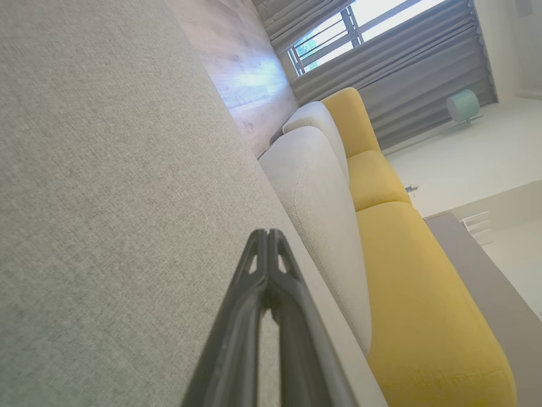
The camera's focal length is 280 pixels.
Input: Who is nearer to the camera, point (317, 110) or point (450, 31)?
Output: point (317, 110)
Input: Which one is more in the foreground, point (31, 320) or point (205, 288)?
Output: point (31, 320)
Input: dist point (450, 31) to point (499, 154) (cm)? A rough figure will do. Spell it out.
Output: one hundred seventy centimetres
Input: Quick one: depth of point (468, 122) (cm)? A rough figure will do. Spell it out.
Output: three hundred four centimetres
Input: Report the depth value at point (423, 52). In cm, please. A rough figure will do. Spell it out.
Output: three hundred eleven centimetres
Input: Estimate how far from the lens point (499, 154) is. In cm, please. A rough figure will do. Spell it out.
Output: two hundred fourteen centimetres
